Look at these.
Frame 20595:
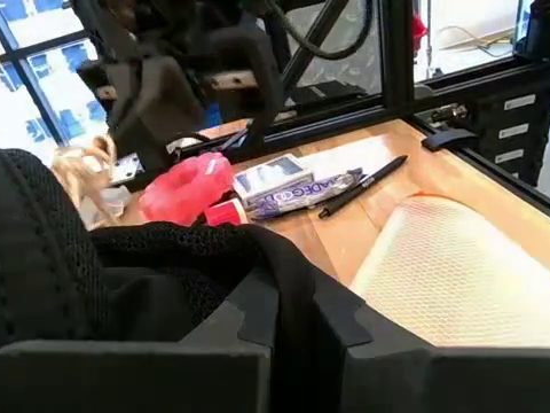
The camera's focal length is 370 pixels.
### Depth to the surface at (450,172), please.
about 429 mm

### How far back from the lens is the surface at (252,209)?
about 434 mm

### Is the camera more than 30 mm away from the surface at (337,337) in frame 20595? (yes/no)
yes

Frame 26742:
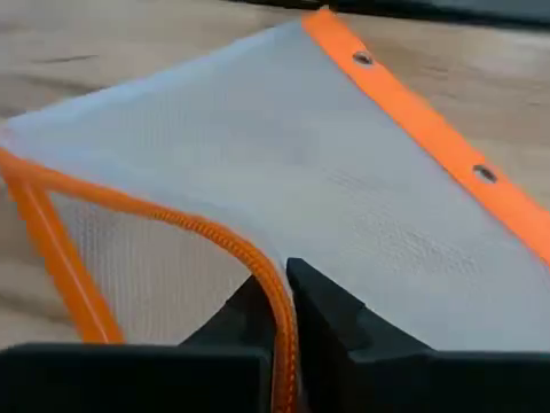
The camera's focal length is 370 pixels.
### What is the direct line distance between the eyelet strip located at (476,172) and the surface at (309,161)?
about 100 mm

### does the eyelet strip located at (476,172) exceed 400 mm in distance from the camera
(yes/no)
no

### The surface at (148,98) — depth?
about 244 mm

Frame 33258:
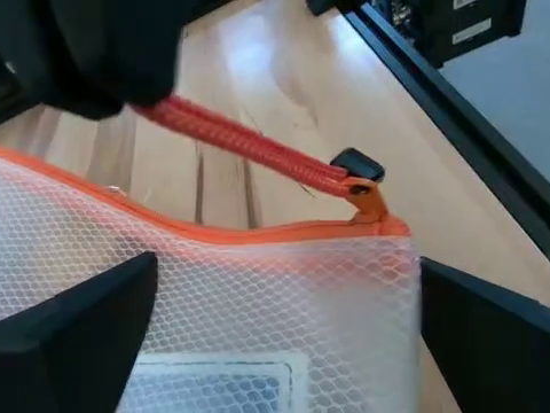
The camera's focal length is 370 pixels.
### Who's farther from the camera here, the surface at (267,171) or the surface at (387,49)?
the surface at (387,49)

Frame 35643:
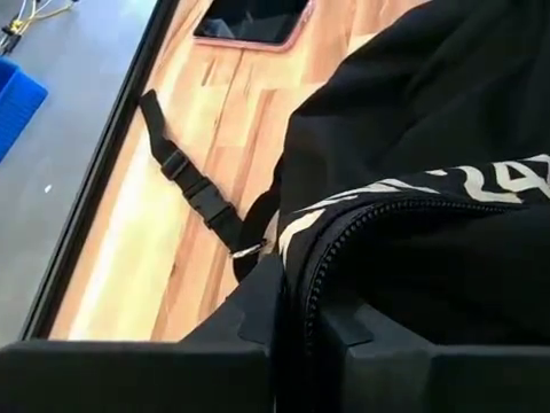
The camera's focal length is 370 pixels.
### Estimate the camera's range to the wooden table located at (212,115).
about 429 mm

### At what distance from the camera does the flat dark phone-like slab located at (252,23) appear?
about 453 mm

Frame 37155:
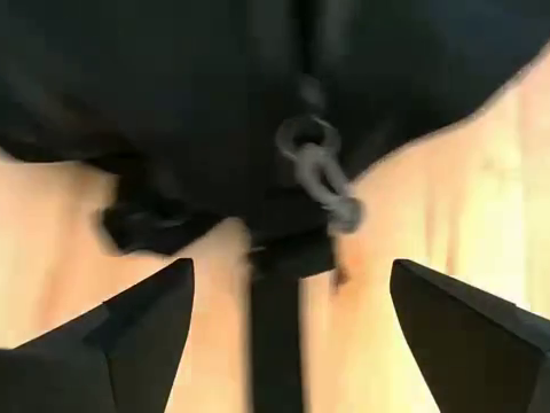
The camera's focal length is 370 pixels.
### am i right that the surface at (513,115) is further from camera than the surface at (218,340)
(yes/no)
yes

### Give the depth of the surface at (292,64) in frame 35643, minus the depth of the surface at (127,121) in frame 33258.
89 mm

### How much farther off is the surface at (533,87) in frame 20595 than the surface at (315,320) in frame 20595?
about 472 mm

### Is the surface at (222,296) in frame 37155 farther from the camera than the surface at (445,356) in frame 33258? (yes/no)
yes

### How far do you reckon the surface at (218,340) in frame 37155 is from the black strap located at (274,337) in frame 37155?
about 25 mm

